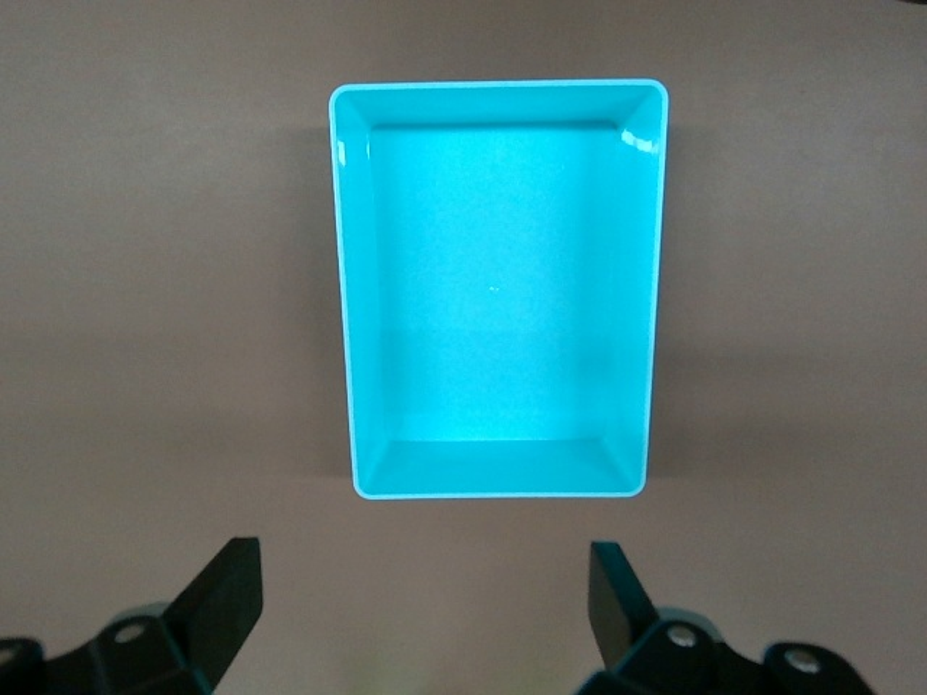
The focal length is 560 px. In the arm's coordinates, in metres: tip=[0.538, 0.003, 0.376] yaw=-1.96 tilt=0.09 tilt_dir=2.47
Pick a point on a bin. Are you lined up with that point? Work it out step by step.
Bin: pixel (500, 290)
Spot straight below the gripper: (459, 342)
Offset right in the image ≈ 0.034 m
Offset up in the image ≈ 0.045 m
Image right, in the arm's axes = (cos(yaw), sin(yaw)) = (cos(-1.96), sin(-1.96)) = (-0.379, -0.925)
Image up, in the arm's axes = (-sin(yaw), cos(yaw)) = (0.925, -0.379)
Move = offset right × image right + offset up × image up = 0.034 × (-0.379, -0.925) + 0.045 × (0.925, -0.379) = (0.029, -0.049) m
Target = tip + move = (0.538, 0.003) + (0.029, -0.049) = (0.567, -0.046) m
Distance to move = √(0.029² + (-0.049)²) = 0.057 m
Lined up (within 0.02 m)? 0.057 ≥ 0.02, so no
